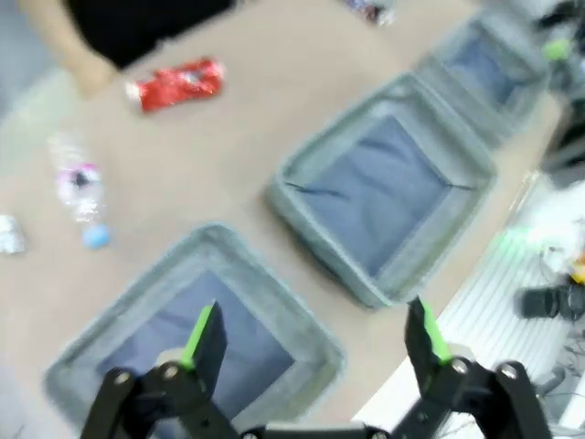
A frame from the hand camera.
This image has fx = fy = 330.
the surface at (102,414) depth (from camera) - 6.9 centimetres
more remote of the surface at (441,241) and the surface at (131,390) - The surface at (441,241)
the surface at (438,233) camera depth - 46.1 centimetres
